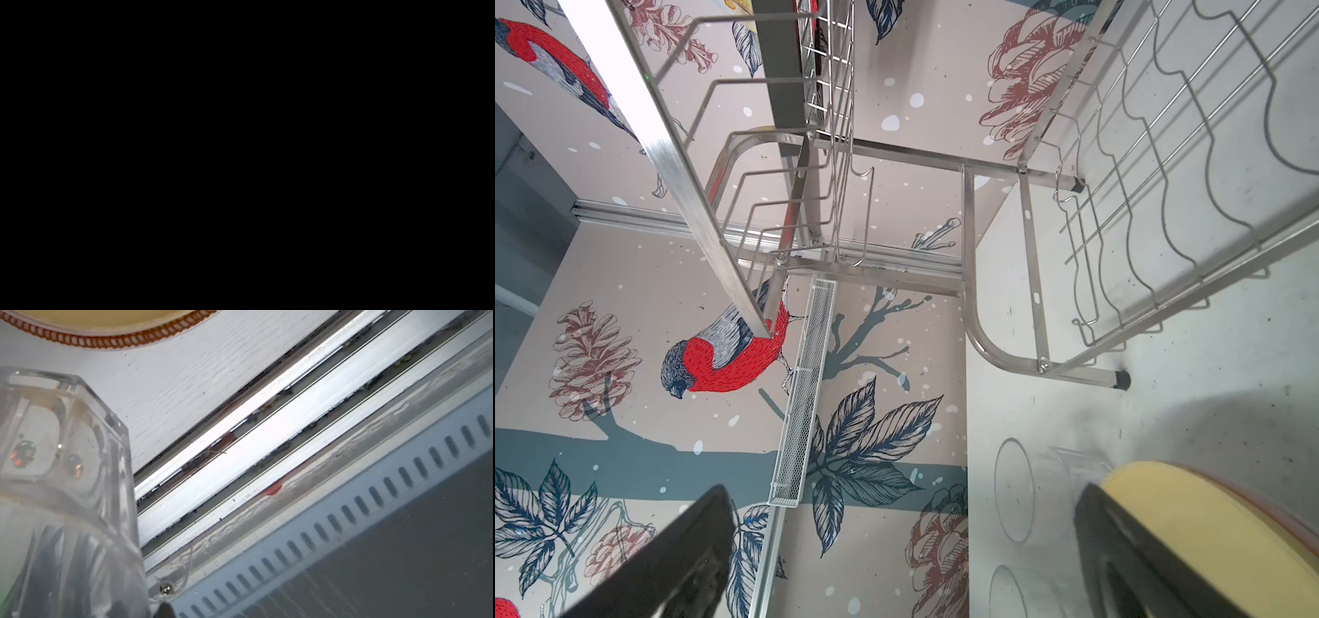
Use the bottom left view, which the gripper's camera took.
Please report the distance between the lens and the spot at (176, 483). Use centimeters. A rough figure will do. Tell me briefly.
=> The depth of the spot at (176, 483) is 25 centimeters.
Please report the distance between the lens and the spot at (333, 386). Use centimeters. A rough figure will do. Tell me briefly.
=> The depth of the spot at (333, 386) is 25 centimeters.
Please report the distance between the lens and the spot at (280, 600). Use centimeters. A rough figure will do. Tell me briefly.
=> The depth of the spot at (280, 600) is 31 centimeters.
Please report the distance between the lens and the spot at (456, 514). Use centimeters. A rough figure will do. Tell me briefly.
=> The depth of the spot at (456, 514) is 32 centimeters.
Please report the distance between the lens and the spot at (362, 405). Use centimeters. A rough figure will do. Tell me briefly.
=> The depth of the spot at (362, 405) is 26 centimeters.
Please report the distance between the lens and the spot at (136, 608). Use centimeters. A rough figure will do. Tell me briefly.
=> The depth of the spot at (136, 608) is 26 centimeters.
